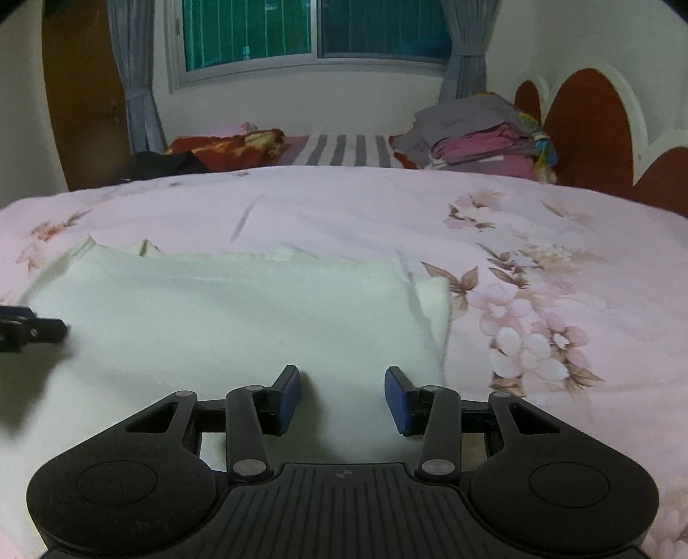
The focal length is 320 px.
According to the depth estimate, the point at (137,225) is 12 inches from the camera.
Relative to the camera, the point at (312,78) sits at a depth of 57 inches.
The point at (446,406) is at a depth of 3 inches.
